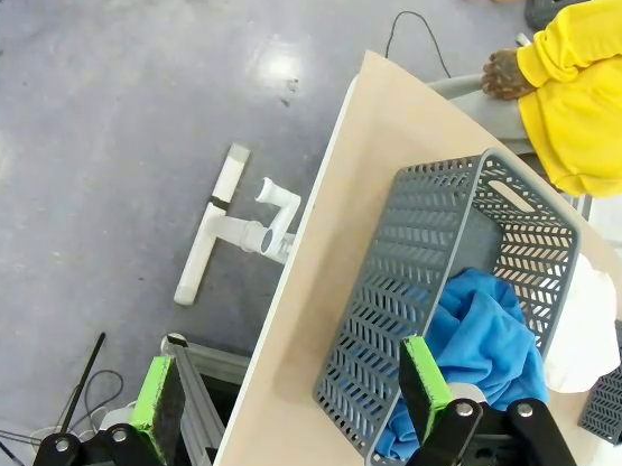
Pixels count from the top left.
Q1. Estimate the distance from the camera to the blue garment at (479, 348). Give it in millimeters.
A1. About 311 millimeters

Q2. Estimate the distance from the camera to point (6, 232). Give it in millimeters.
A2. About 952 millimeters

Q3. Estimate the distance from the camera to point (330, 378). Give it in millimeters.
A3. About 397 millimeters

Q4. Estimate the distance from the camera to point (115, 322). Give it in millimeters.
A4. About 1121 millimeters

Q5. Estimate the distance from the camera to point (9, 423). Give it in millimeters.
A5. About 973 millimeters

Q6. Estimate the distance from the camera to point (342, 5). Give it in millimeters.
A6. About 1335 millimeters

